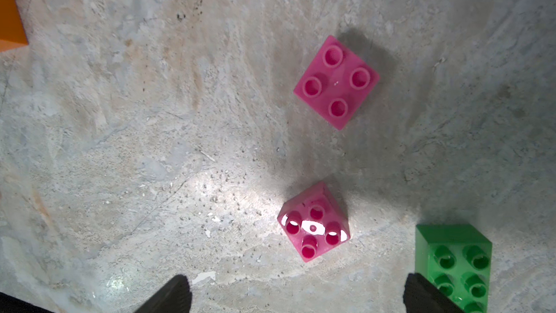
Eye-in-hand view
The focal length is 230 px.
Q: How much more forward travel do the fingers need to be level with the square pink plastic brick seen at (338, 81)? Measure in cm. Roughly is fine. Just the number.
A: 6
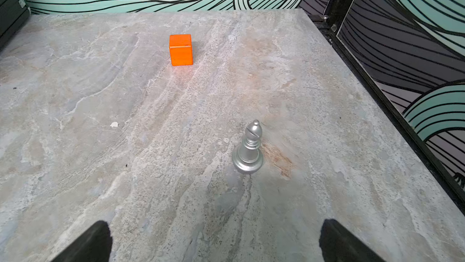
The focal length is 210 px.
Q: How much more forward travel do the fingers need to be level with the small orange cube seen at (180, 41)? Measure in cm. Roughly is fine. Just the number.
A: 23
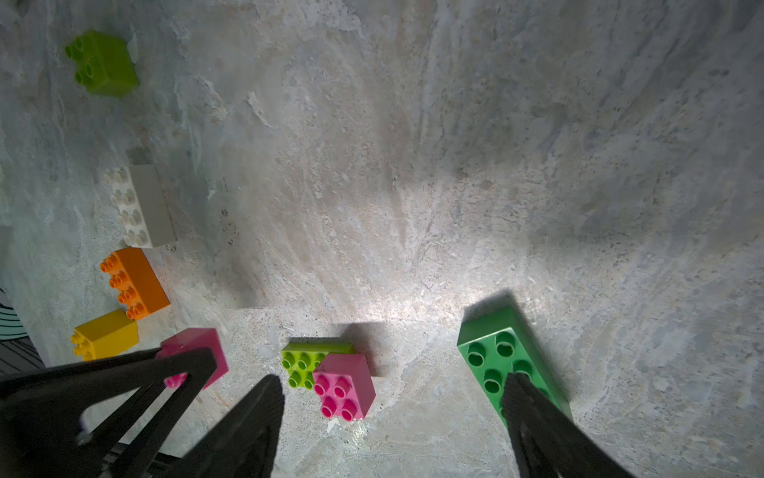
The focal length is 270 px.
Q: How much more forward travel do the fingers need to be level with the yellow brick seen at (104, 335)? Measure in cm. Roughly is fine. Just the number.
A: 14
